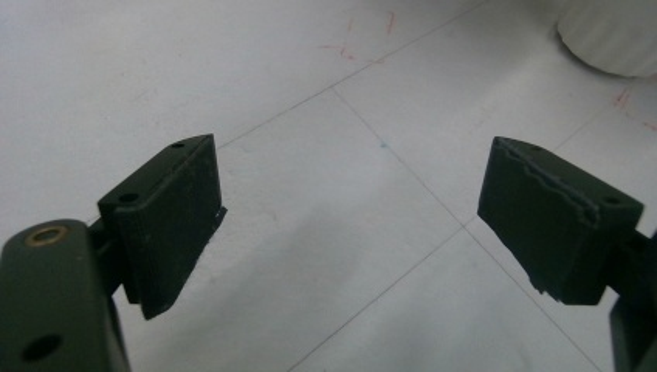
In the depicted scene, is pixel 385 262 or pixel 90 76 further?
pixel 90 76

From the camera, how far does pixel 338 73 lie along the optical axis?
6.95 inches

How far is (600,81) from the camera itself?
181mm

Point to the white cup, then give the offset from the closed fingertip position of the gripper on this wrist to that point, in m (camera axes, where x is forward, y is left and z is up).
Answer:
[612, 34], offset (0.055, -0.134, 0.069)

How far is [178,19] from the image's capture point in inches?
7.47

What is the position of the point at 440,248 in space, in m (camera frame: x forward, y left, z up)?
(0.136, -0.045, -0.025)

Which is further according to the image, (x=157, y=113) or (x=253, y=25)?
(x=253, y=25)

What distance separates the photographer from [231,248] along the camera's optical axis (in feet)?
0.436

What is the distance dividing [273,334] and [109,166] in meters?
0.102

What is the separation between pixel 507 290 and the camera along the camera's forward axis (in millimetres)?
129

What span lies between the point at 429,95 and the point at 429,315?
0.107 metres

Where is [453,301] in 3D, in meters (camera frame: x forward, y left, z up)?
(0.127, -0.047, -0.044)

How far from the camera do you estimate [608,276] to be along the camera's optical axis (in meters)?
0.067

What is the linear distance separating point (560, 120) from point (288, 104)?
5.38 inches

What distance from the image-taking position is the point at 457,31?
0.193 metres

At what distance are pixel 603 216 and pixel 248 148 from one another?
0.129m

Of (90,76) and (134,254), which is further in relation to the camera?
(90,76)

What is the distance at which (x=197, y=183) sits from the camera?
89mm
